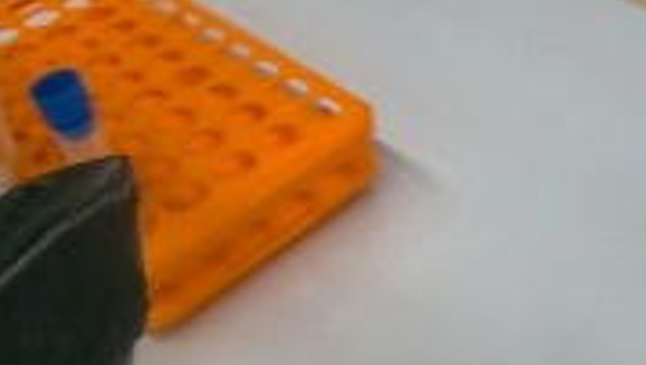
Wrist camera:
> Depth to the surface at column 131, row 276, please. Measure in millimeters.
88 millimeters
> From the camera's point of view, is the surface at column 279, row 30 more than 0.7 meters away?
nope
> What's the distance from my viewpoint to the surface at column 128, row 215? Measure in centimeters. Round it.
9 centimeters
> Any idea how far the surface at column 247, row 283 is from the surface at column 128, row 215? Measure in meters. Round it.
0.25 meters
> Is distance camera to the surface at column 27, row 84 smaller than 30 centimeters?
nope
